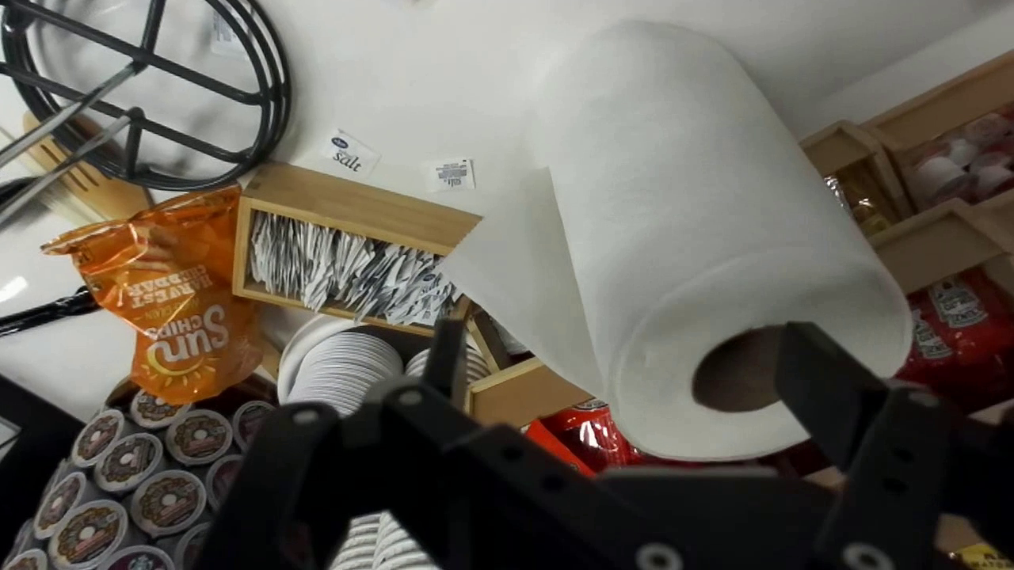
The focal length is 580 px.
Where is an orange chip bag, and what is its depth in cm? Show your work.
Pixel: (153, 258)
Opposite edges: (139, 213), (198, 399)
Apparent span = √((198 − 139)² + (399 − 213)²) = 195 px
True span ≈ 14.7 cm
Depth = focal length × true span / apparent span = 580 × 14.7 / 195 = 43.7 cm
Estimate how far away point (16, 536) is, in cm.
46.0
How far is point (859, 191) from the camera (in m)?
0.44
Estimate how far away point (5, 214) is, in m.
0.43
